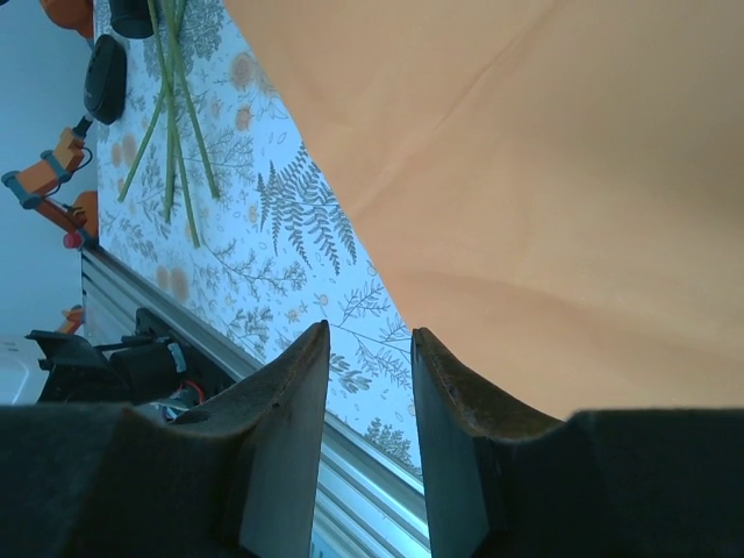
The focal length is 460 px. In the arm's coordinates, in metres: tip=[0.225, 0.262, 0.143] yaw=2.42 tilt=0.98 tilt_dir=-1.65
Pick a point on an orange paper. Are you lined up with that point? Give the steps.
Orange paper: pixel (558, 174)
Going straight down, the gripper lands at: (531, 287)
Error right in the image ≈ 0.012 m
Error up in the image ≈ 0.058 m
Image right, in the arm's axes = (cos(yaw), sin(yaw)) = (cos(2.42), sin(2.42)) = (-0.751, 0.661)
Image up, in the arm's axes = (-sin(yaw), cos(yaw)) = (-0.661, -0.751)
Move = error right · image right + error up · image up = 0.012 · (-0.751, 0.661) + 0.058 · (-0.661, -0.751) = (-0.047, -0.036) m
Target = tip + move = (0.225, 0.262) + (-0.047, -0.036) = (0.178, 0.226) m
Distance to move = √((-0.047)² + (-0.036)²) = 0.059 m
Lined up (within 0.02 m)? 0.059 ≥ 0.02, so no
